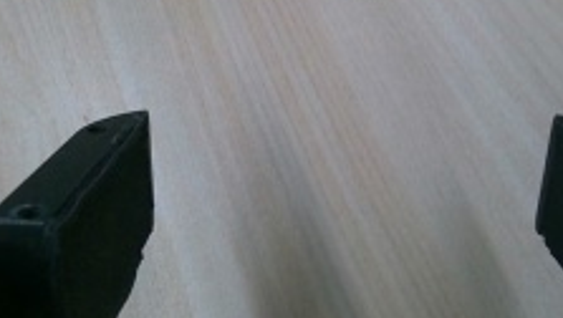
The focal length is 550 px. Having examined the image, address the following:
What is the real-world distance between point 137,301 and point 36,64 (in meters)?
0.08

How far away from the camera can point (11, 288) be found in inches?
2.66

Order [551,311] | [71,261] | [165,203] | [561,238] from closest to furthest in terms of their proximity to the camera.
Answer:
[71,261] → [561,238] → [551,311] → [165,203]

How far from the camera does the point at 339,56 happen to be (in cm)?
14.6

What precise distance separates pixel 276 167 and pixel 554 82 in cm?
7.3

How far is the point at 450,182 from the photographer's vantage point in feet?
0.44

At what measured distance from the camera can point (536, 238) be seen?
0.13 meters

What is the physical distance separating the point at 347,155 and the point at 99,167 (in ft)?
0.24

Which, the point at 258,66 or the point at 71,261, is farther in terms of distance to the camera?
the point at 258,66

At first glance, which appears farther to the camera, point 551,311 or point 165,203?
point 165,203

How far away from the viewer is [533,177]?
13.0cm

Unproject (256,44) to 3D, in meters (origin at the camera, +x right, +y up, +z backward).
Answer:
(-0.007, 0.032, -0.151)

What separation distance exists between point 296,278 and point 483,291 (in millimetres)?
42

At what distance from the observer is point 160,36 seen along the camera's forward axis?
15.6 centimetres

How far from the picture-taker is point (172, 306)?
13.5 centimetres

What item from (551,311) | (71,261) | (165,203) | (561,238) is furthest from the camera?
(165,203)

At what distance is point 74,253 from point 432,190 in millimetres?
89

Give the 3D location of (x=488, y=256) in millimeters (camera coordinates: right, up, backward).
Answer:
(47, -22, -127)

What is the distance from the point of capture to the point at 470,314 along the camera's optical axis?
125mm

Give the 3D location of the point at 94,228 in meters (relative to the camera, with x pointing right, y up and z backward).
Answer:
(-0.025, -0.009, -0.076)

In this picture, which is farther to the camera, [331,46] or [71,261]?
[331,46]

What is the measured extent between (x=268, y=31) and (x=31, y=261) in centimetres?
10.1

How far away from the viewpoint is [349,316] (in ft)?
0.42
